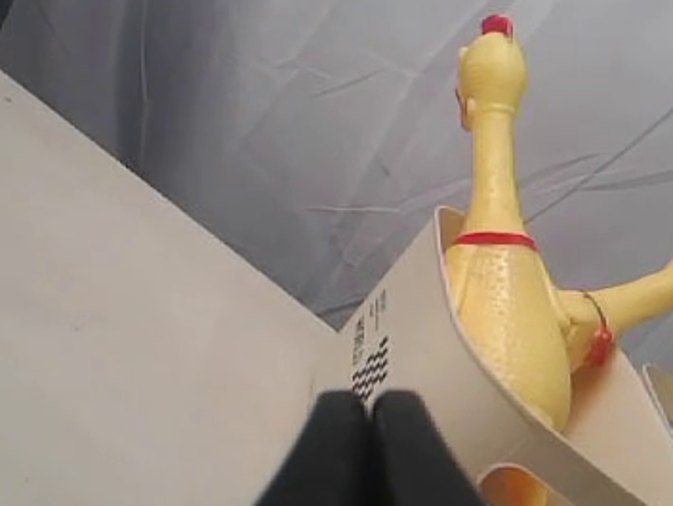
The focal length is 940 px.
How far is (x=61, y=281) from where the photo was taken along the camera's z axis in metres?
0.526

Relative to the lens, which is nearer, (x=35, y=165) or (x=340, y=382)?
(x=340, y=382)

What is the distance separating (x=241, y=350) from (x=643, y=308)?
0.278m

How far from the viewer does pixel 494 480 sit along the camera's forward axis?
499mm

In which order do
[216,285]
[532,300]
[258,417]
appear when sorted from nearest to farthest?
[532,300] < [258,417] < [216,285]

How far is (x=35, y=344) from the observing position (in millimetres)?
470

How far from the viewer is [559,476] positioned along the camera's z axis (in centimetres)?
43.7

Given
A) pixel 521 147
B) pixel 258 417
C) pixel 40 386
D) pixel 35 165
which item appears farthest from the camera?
pixel 521 147

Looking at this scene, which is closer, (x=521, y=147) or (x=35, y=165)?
(x=35, y=165)

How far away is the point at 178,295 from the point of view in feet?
1.973

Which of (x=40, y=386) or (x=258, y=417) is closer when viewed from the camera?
(x=40, y=386)

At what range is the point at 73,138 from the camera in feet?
2.199

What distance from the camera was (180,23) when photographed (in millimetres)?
882

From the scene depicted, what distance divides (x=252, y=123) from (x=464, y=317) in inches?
16.33

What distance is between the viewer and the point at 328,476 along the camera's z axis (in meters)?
0.094

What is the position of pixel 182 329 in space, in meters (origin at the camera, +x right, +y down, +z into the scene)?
(-0.093, 0.046, 0.573)

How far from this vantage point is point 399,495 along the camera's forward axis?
0.091 m

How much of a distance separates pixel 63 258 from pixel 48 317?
0.193 ft

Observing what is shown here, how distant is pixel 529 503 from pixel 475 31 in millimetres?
415

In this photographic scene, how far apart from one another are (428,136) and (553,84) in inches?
4.55

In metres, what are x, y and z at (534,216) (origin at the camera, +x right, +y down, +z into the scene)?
(0.175, -0.032, 0.825)

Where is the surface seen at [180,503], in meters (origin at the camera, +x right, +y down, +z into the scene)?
(-0.074, 0.117, 0.454)

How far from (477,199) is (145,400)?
0.709ft
